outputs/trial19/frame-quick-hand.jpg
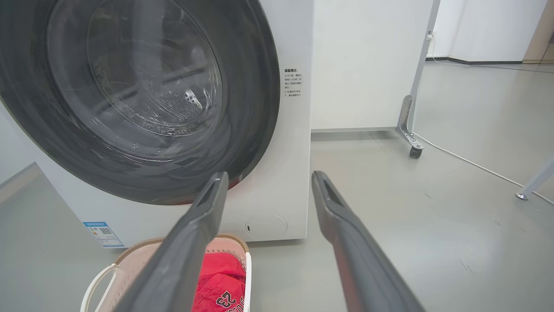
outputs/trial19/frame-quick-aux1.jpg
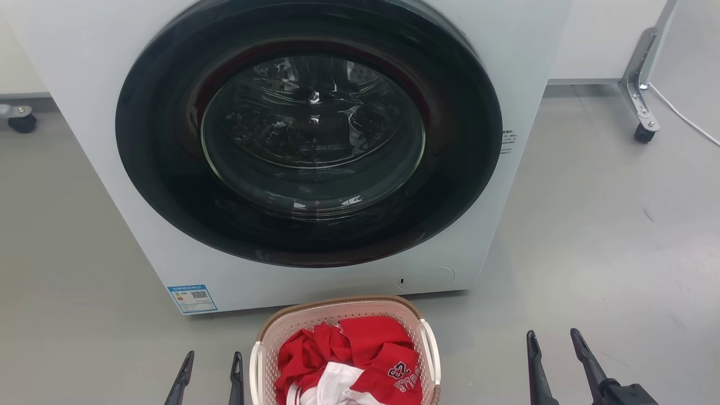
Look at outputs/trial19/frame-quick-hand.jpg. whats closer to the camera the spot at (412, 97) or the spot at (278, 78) spot at (278, 78)
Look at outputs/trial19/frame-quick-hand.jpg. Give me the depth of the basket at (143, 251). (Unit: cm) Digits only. 48.0
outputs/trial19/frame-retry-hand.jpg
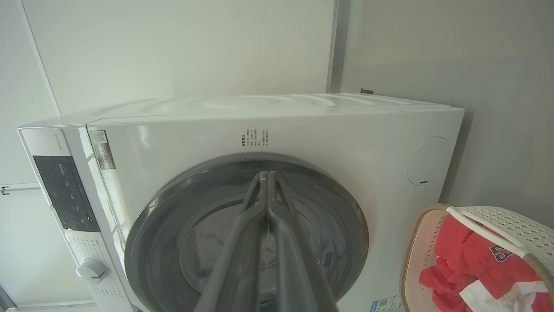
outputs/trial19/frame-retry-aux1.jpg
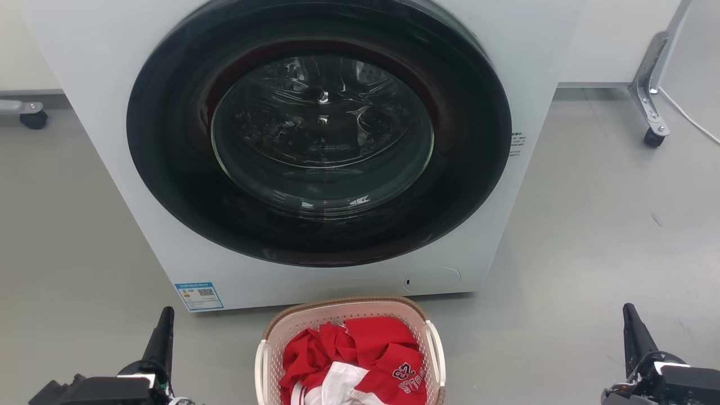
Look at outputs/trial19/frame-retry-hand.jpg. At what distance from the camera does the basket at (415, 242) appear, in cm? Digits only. 42.4
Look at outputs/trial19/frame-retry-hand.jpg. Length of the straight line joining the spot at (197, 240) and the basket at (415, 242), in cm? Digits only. 45.1
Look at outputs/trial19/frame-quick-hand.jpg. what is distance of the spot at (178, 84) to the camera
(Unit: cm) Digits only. 39.7
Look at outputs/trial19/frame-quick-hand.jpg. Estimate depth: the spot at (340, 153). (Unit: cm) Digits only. 106.7
